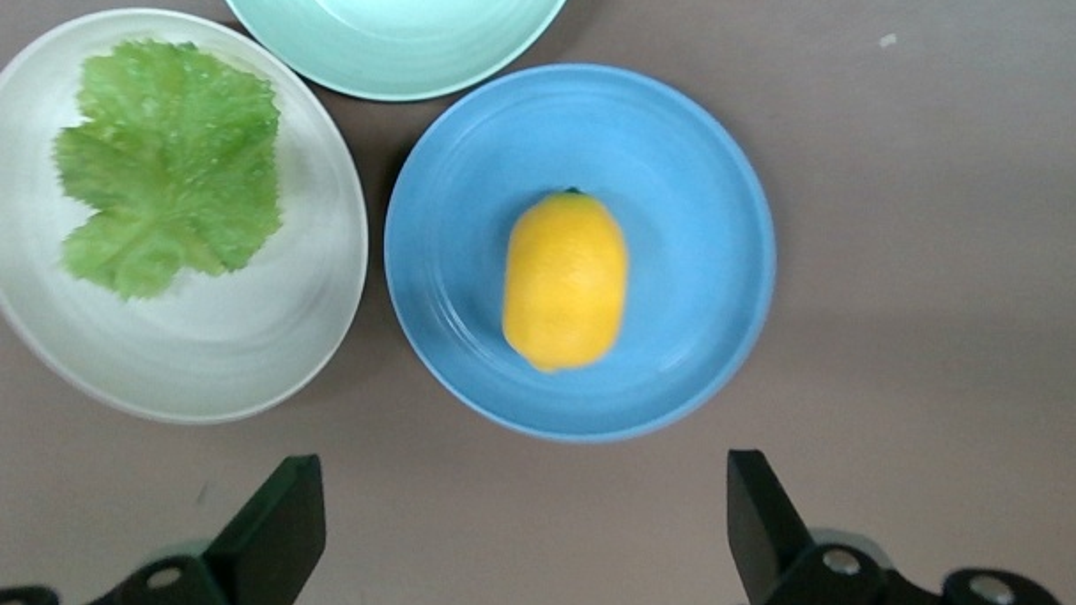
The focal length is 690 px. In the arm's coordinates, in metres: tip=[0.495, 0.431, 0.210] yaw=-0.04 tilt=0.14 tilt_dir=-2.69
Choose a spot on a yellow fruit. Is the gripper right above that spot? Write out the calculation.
Yellow fruit: at (568, 257)
Going straight down, the gripper lands at: (583, 289)
Error right in the picture: about -0.007 m
Error up in the picture: about 0.014 m
Picture right, in the arm's axes = (cos(yaw), sin(yaw)) = (cos(-0.04), sin(-0.04)) = (0.999, -0.040)
Picture up, in the arm's axes = (-sin(yaw), cos(yaw)) = (0.040, 0.999)
Move = error right * picture right + error up * picture up = -0.007 * (0.999, -0.040) + 0.014 * (0.040, 0.999) = (-0.006, 0.014) m
Goal = tip + move = (0.495, 0.431) + (-0.006, 0.014) = (0.489, 0.445) m
Length of the move = sqrt((-0.006)^2 + 0.014^2) = 0.015 m
Lined up (within 0.02 m)? 0.015 < 0.02, so yes
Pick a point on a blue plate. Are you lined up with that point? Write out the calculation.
Blue plate: at (611, 133)
Going straight down, the gripper lands at: (583, 289)
Error right in the picture: about 0.009 m
Error up in the picture: about 0.066 m
Picture right, in the arm's axes = (cos(yaw), sin(yaw)) = (cos(-0.04), sin(-0.04)) = (0.999, -0.040)
Picture up, in the arm's axes = (-sin(yaw), cos(yaw)) = (0.040, 0.999)
Move = error right * picture right + error up * picture up = 0.009 * (0.999, -0.040) + 0.066 * (0.040, 0.999) = (0.012, 0.066) m
Goal = tip + move = (0.495, 0.431) + (0.012, 0.066) = (0.507, 0.497) m
Length of the move = sqrt(0.012^2 + 0.066^2) = 0.067 m
Lined up (within 0.02 m)? 0.067 >= 0.02, so no
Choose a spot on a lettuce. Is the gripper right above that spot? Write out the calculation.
Lettuce: at (170, 154)
Going straight down, the gripper lands at: (583, 289)
Error right in the picture: about -0.210 m
Error up in the picture: about 0.059 m
Picture right, in the arm's axes = (cos(yaw), sin(yaw)) = (cos(-0.04), sin(-0.04)) = (0.999, -0.040)
Picture up, in the arm's axes = (-sin(yaw), cos(yaw)) = (0.040, 0.999)
Move = error right * picture right + error up * picture up = -0.210 * (0.999, -0.040) + 0.059 * (0.040, 0.999) = (-0.207, 0.067) m
Goal = tip + move = (0.495, 0.431) + (-0.207, 0.067) = (0.288, 0.498) m
Length of the move = sqrt((-0.207)^2 + 0.067^2) = 0.218 m
Lined up (within 0.02 m)? 0.218 >= 0.02, so no
